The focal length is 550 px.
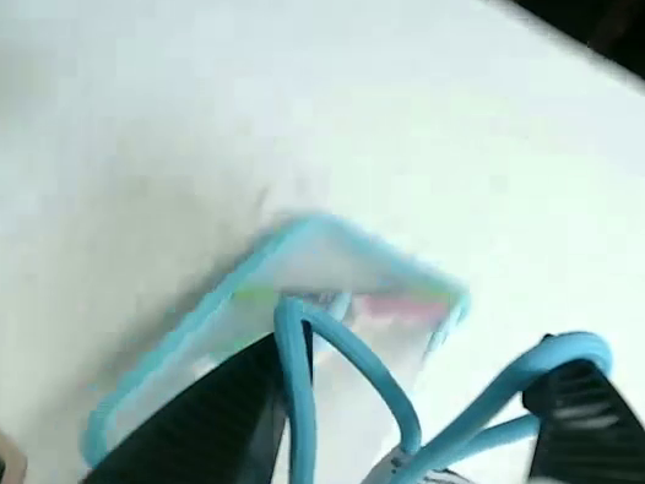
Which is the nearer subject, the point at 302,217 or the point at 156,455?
the point at 156,455

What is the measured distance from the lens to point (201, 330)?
13.54 inches

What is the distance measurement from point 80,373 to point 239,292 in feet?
0.335

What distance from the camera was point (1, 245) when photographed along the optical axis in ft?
1.149

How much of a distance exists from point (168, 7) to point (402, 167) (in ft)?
0.720

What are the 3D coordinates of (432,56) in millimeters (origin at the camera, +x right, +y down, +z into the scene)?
(88, -149, 446)

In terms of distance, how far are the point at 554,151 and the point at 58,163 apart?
1.170ft

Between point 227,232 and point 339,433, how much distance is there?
0.481 ft

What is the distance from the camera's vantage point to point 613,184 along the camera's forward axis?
41.6 cm

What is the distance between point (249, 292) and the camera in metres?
0.356

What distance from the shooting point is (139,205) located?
14.53 inches

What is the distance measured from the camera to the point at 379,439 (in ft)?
1.074

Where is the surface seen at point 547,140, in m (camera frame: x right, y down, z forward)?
(0.175, -0.079, 0.425)

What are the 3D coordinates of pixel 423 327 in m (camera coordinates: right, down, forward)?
(0.066, 0.056, 0.358)

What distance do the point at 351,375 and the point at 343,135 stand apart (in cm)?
17.5

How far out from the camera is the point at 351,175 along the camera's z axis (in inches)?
15.57

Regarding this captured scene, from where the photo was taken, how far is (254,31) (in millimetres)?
436

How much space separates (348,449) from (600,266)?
219 millimetres

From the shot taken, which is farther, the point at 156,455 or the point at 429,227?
the point at 429,227

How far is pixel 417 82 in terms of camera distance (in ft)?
1.423

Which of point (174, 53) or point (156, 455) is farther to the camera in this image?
point (174, 53)
